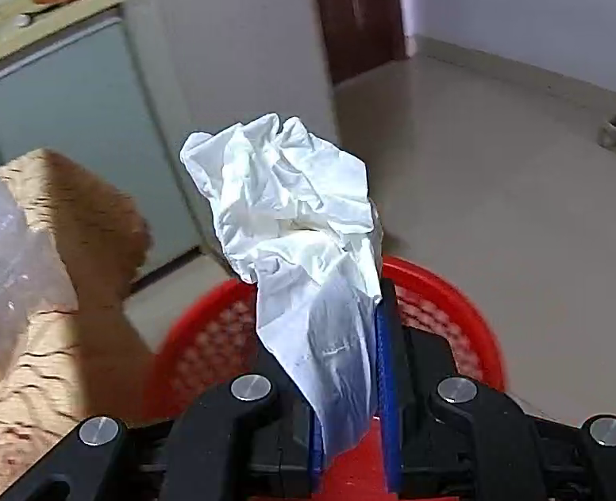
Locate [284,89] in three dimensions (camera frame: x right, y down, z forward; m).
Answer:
(-0.051, -0.325, 0.955)

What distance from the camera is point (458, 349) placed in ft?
0.960

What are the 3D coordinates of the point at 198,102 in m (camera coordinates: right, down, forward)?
(-0.208, -0.271, 0.868)

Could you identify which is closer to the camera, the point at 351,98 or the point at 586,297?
the point at 586,297

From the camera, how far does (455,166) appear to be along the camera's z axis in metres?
1.502

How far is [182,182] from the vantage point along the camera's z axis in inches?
47.81

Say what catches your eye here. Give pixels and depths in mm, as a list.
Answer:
- crumpled white tissue [294, 213]: 119 mm
- red basket [439, 315]: 302 mm

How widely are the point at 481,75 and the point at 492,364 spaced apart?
77.99 inches

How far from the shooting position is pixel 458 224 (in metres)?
1.300

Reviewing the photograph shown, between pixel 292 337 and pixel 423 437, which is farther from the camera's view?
pixel 292 337

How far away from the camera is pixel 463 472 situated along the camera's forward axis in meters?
0.070

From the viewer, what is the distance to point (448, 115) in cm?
173.3

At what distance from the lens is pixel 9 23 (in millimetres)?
976

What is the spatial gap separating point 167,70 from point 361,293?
85.2 centimetres

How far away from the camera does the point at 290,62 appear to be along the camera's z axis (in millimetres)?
929

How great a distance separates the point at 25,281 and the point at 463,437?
17.2 centimetres

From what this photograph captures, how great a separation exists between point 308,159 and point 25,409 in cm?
27.0

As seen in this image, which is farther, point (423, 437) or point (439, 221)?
point (439, 221)
